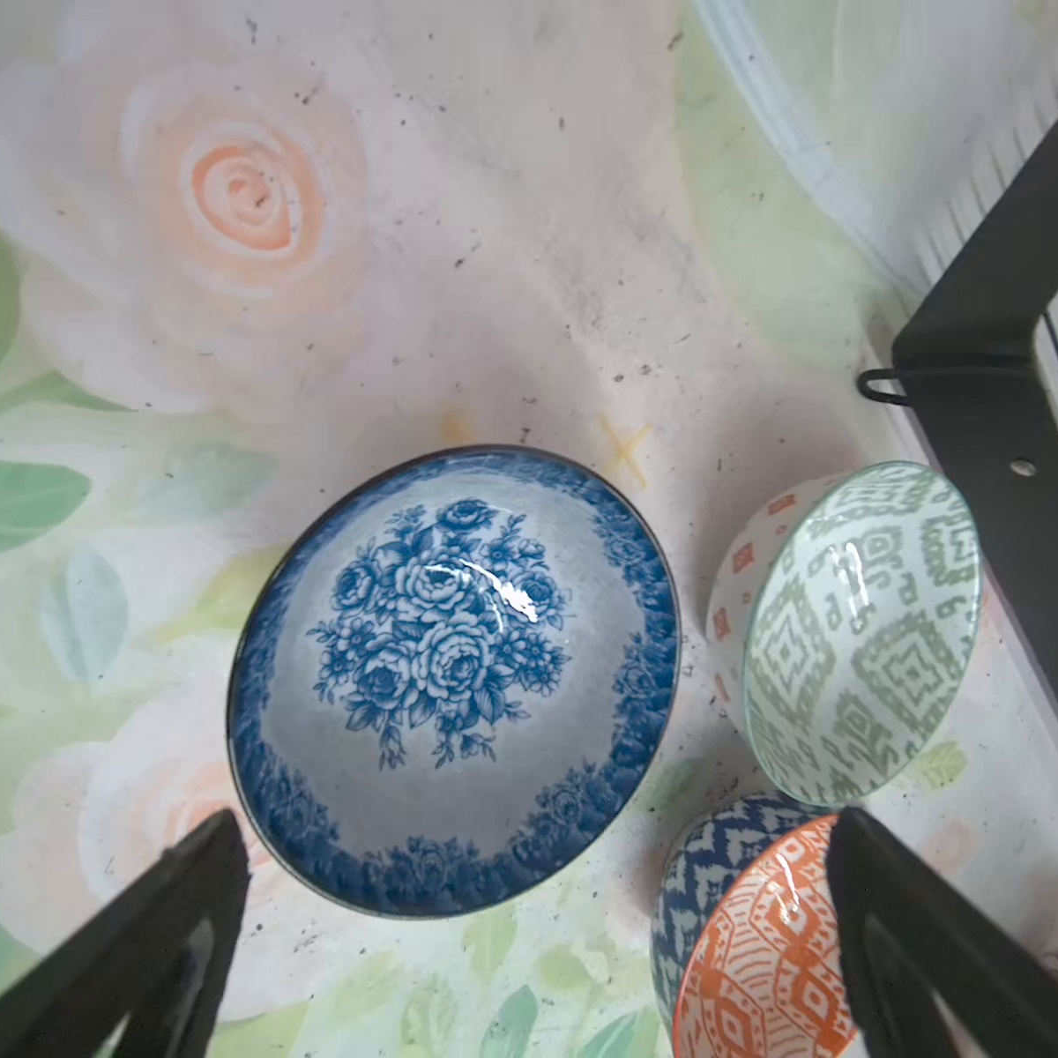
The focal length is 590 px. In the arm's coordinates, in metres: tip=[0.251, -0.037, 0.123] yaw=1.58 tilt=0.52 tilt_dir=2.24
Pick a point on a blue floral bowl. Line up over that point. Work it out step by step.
Blue floral bowl: pixel (452, 681)
Spot straight below the gripper: (397, 631)
Error right in the image ≈ 0.018 m
Error up in the image ≈ -0.019 m
Image right, in the arm's axes = (cos(yaw), sin(yaw)) = (cos(1.58), sin(1.58)) = (-0.009, 1.000)
Image up, in the arm's axes = (-sin(yaw), cos(yaw)) = (-1.000, -0.009)
Move = error right × image right + error up × image up = 0.018 × (-0.009, 1.000) + (-0.019) × (-1.000, -0.009) = (0.019, 0.018) m
Target = tip + move = (0.251, -0.037) + (0.019, 0.018) = (0.270, -0.019) m
Length of the move = √(0.019² + 0.018²) = 0.026 m
Lined up before moving (within 0.02 m)? 0.026 ≥ 0.02, so no
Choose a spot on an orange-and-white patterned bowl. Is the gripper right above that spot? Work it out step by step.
Orange-and-white patterned bowl: pixel (758, 944)
Spot straight below the gripper: (397, 631)
Error right in the image ≈ 0.156 m
Error up in the image ≈ -0.160 m
Image right, in the arm's axes = (cos(yaw), sin(yaw)) = (cos(1.58), sin(1.58)) = (-0.009, 1.000)
Image up, in the arm's axes = (-sin(yaw), cos(yaw)) = (-1.000, -0.009)
Move = error right × image right + error up × image up = 0.156 × (-0.009, 1.000) + (-0.160) × (-1.000, -0.009) = (0.159, 0.157) m
Target = tip + move = (0.251, -0.037) + (0.159, 0.157) = (0.410, 0.120) m
Length of the move = √(0.159² + 0.157²) = 0.223 m
Lined up (within 0.02 m)? 0.223 ≥ 0.02, so no
